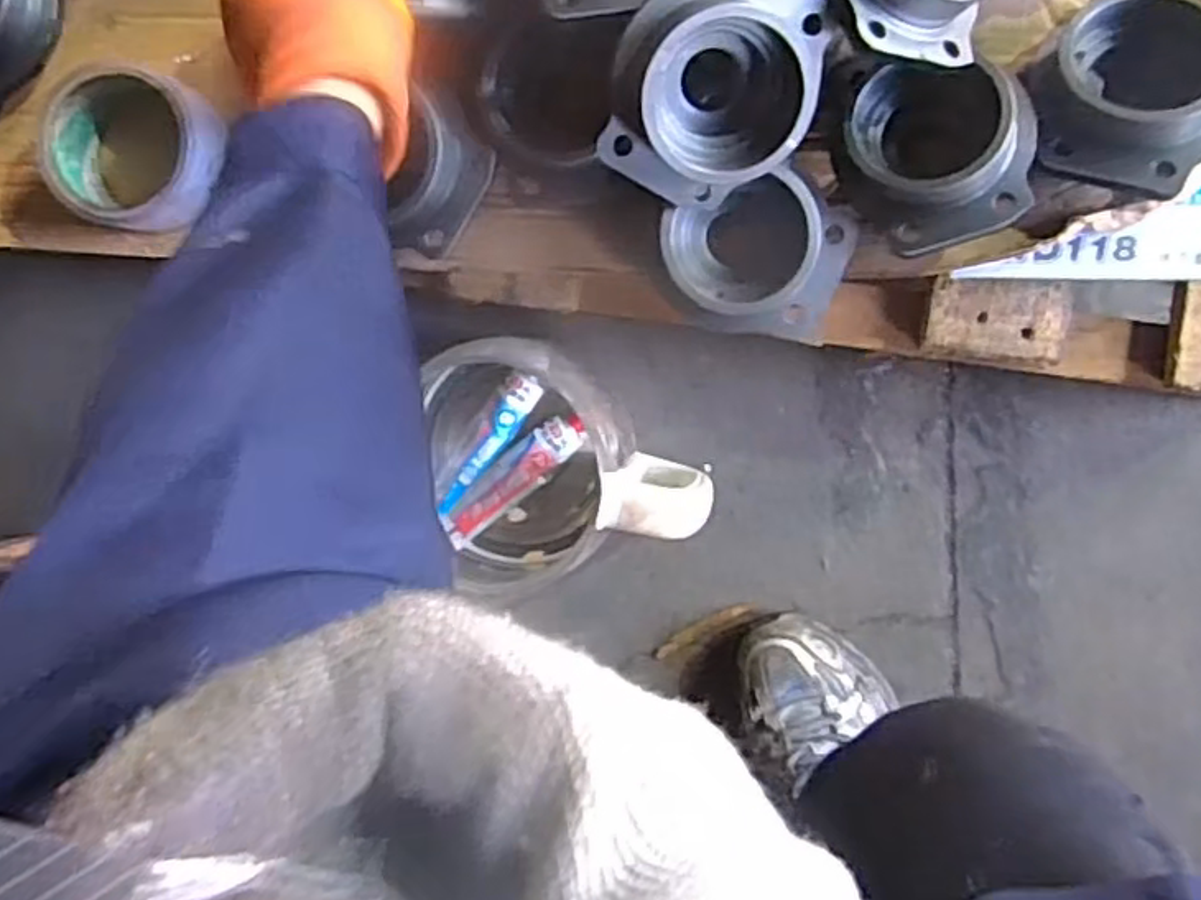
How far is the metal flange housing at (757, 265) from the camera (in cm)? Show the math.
Edges: (657, 244), (856, 244)
True size ≈ 11.2 cm
Size in pixels = 856 - 657 = 199 px
Focal length ≈ 970 px
Depth = focal length * true size / size in pixels = 970 * 11.2 / 199 = 54.6 cm
